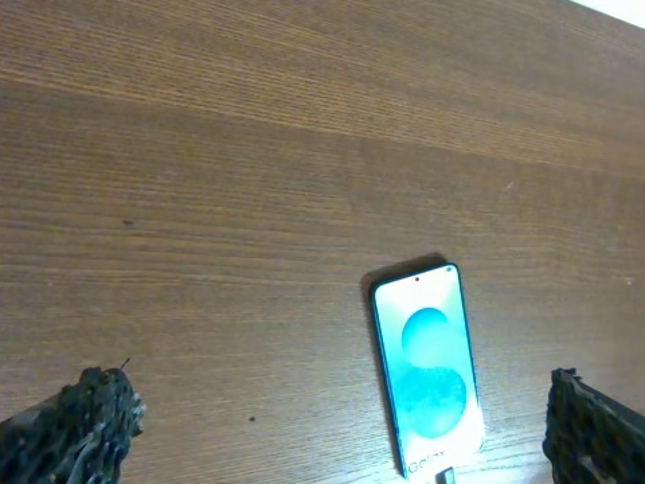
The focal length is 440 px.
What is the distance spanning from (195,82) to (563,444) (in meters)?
0.257

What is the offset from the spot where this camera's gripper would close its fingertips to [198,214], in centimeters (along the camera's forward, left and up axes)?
(17.3, 7.9, 5.1)

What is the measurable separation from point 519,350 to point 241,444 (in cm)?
23.8

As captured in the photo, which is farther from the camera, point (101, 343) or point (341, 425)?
point (341, 425)

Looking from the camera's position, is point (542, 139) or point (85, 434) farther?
point (542, 139)

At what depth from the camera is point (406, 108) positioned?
1.037 ft

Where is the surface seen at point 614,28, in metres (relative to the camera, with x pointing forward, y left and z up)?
(0.391, -0.275, 0.201)

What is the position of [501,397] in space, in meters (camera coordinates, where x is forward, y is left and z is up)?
(0.359, -0.152, -0.131)

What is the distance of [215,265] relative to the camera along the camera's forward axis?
0.896ft

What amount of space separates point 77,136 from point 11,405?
5.81 inches

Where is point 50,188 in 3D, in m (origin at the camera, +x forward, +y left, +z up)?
(0.241, 0.145, 0.028)

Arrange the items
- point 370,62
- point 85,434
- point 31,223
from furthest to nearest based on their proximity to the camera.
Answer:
point 370,62 > point 31,223 > point 85,434

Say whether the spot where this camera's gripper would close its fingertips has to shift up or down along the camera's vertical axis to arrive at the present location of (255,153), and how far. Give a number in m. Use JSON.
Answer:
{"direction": "up", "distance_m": 0.090}

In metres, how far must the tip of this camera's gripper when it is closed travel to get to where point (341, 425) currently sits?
0.233

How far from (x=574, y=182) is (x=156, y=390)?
0.374 meters

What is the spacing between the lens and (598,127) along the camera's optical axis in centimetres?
38.8

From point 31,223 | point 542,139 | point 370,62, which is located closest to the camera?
point 31,223

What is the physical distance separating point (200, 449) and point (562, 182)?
0.355 meters

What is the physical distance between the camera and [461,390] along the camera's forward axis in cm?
33.1

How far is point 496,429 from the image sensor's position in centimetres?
35.9

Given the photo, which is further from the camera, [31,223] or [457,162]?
[457,162]

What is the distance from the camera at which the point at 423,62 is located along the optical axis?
320 mm

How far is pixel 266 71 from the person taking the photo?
0.917 feet

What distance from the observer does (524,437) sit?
0.370 meters

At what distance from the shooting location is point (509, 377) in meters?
0.361

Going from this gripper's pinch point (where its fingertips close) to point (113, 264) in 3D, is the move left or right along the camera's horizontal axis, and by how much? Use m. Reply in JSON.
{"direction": "left", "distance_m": 0.123}

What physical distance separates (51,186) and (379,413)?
25.5 cm
